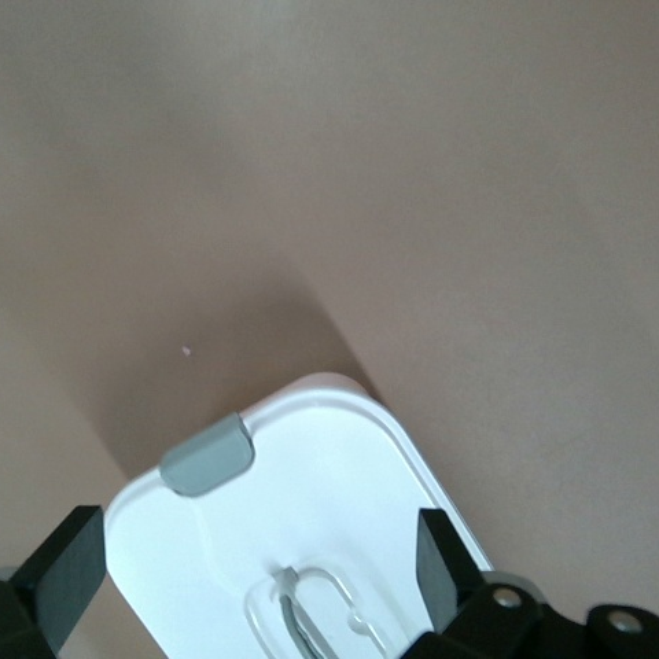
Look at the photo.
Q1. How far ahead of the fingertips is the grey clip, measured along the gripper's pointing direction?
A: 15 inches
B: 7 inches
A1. B: 7 inches

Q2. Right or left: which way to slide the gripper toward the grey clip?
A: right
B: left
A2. B: left

